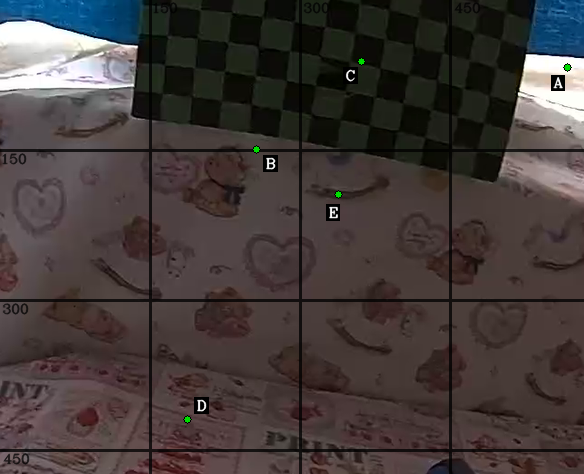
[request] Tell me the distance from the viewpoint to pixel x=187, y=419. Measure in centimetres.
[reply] 26.9 cm
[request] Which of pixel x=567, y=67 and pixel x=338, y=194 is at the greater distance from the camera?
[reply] pixel x=567, y=67
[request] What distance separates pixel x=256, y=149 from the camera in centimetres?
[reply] 26.9 cm
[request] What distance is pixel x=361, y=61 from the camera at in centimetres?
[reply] 23.4 cm
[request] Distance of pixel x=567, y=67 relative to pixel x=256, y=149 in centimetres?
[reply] 26.3 cm
